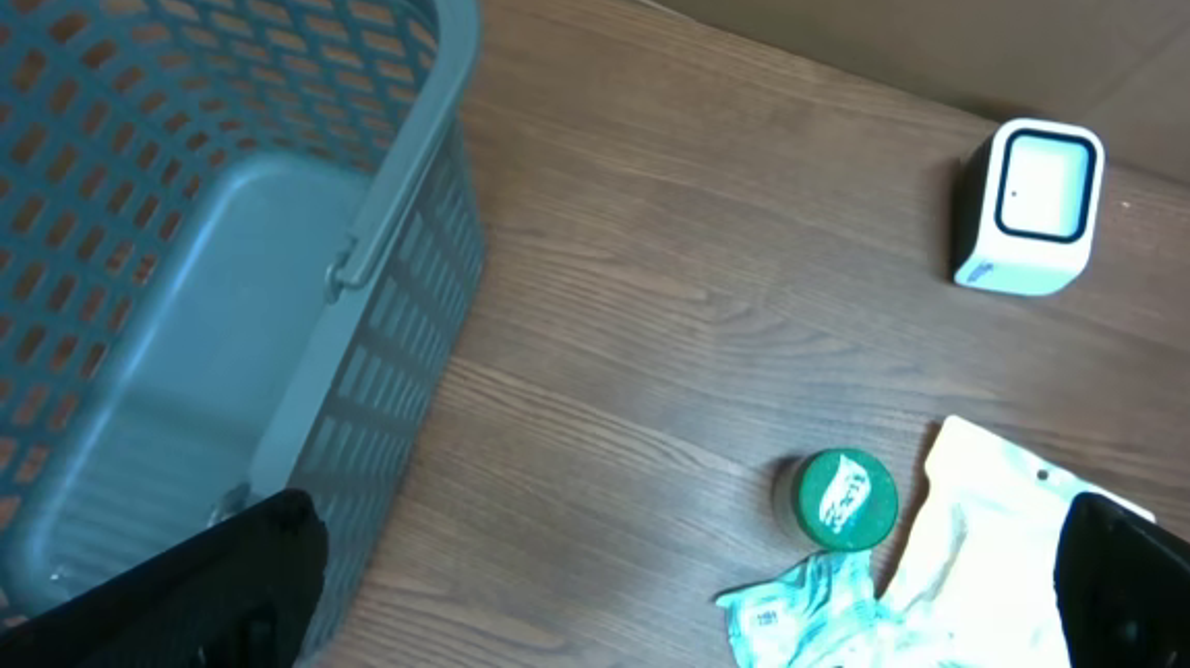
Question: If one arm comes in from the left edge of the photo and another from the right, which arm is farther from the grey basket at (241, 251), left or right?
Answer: Right

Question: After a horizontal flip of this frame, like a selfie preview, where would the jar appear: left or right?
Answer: Left

